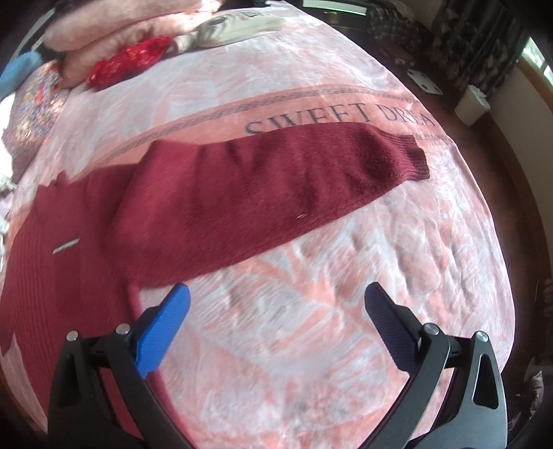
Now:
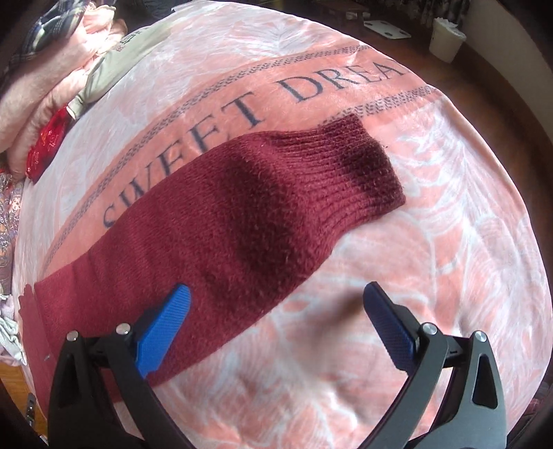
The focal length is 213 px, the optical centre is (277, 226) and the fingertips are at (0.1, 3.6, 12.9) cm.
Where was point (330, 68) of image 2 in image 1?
[400, 108]
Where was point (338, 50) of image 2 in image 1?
[403, 99]
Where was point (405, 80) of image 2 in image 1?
[435, 129]
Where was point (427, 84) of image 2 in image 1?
[446, 134]
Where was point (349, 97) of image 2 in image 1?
[409, 127]
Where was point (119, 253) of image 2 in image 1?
[276, 148]
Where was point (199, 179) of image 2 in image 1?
[343, 132]
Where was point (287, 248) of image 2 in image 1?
[391, 170]
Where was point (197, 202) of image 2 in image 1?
[342, 142]
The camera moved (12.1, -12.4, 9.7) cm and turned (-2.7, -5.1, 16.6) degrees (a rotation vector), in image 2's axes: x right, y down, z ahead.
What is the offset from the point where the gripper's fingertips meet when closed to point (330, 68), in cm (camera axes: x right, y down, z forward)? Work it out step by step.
Same point in image 1: (400, 108)
Lens distortion: too large to triangulate
Depth by eye ~ 16.7 cm
Right of the camera ~ 5.3 cm
Down from the camera ~ -16.0 cm
Offset = (right, down, depth) - fingertips = (5.3, -16.0, 16.7) - (0.1, 3.6, 12.9) = (5.2, -19.6, 3.8) cm
Would the fingertips close on that exact spot? no
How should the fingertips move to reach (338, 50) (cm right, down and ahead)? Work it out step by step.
Same point in image 1: (403, 99)
Lens distortion: too large to triangulate
Depth by eye ~ 18.0 cm
Right of the camera ~ 7.2 cm
Down from the camera ~ -20.9 cm
Offset = (right, down, depth) - fingertips = (7.2, -20.9, 18.0) - (0.1, 3.6, 12.9) = (7.1, -24.5, 5.1) cm
Would the fingertips close on that exact spot? no
